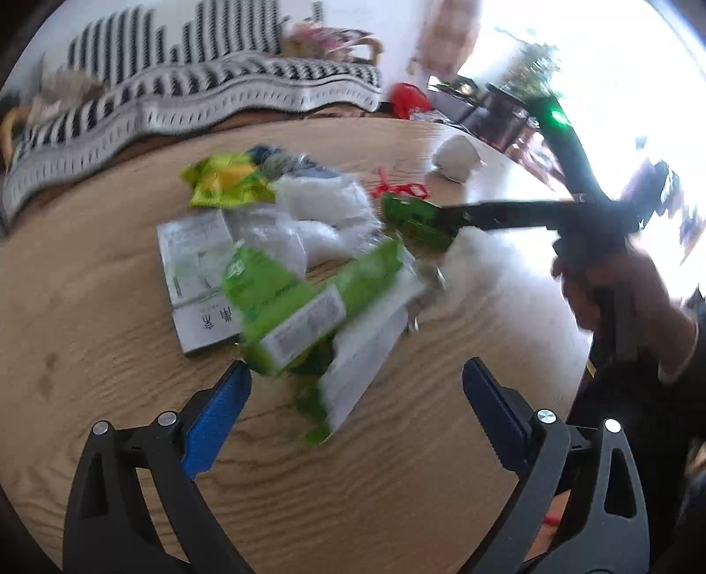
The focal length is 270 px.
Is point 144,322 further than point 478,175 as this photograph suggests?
No

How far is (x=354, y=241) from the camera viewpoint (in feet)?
0.656

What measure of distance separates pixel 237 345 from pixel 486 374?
5.42 inches

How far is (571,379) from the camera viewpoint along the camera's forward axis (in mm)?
183

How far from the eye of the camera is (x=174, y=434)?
0.193ft

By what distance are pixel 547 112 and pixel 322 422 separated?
245 mm

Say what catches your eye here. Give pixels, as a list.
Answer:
- green-and-white wrapper (309, 305)

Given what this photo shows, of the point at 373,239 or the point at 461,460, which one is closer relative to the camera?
the point at 461,460

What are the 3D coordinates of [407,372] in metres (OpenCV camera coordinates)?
(0.035, 0.056, 0.166)

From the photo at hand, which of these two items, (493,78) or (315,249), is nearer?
(315,249)

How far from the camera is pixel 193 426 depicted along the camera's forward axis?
63 mm

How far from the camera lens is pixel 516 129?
4.302ft

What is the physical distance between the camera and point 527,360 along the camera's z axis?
0.188 metres

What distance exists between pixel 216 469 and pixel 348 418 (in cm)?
8.1

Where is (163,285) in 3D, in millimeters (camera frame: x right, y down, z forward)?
(-141, 0, 166)

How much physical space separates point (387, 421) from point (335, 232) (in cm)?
13.6

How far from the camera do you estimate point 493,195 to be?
373mm

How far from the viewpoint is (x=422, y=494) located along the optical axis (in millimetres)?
117
